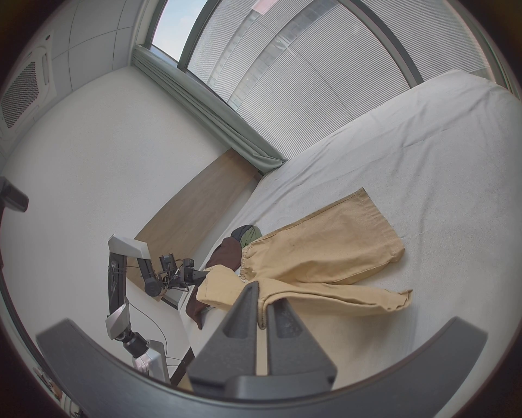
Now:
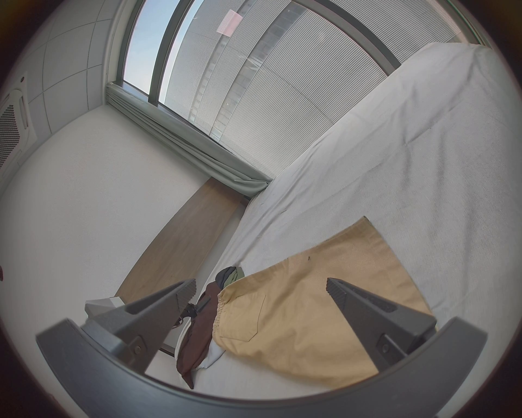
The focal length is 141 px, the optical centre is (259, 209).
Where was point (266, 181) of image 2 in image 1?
[282, 161]
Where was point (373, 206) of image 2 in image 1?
[370, 183]
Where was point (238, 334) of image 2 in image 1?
[261, 265]
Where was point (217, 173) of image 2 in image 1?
[237, 146]
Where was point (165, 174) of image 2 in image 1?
[188, 140]
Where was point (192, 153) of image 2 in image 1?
[216, 123]
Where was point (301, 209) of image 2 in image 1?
[315, 183]
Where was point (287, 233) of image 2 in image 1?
[302, 199]
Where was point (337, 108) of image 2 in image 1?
[358, 107]
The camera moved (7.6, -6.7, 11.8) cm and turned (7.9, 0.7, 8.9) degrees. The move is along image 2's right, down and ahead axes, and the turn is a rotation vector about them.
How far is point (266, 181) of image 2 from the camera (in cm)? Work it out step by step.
Match in image 1: (282, 161)
Lens distortion: small
Without the rotation = (282, 161) rotated by (-7.9, -0.7, -8.9) degrees = (273, 179)
Parallax in x = 273 - 266 = 7 px, too small to triangulate
Estimated depth ≈ 126.8 cm
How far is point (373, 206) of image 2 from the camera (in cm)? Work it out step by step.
Match in image 1: (370, 183)
Lens distortion: too large to triangulate
Estimated depth ≈ 22.4 cm
